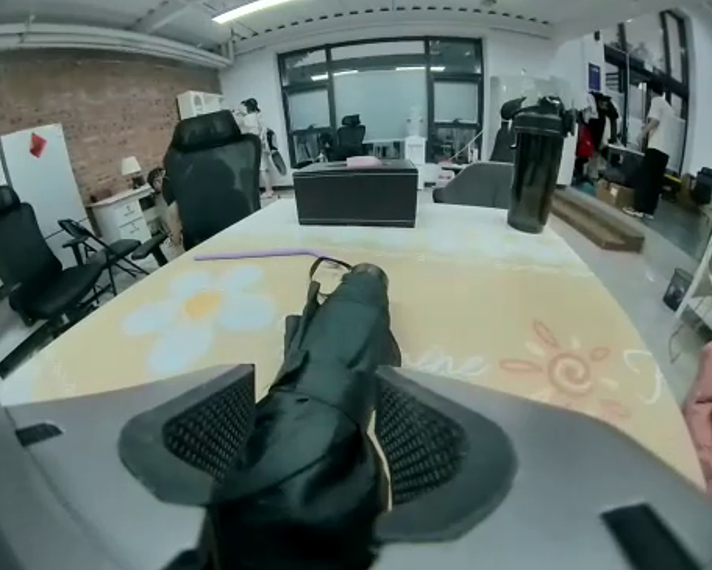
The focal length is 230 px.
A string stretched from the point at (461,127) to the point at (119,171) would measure 5.179 meters.
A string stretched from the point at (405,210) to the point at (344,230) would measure 0.106 meters.
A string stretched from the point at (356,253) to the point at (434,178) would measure 4.099 meters.
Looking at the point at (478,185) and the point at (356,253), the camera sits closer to the point at (356,253).
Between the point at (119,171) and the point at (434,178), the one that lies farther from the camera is the point at (434,178).
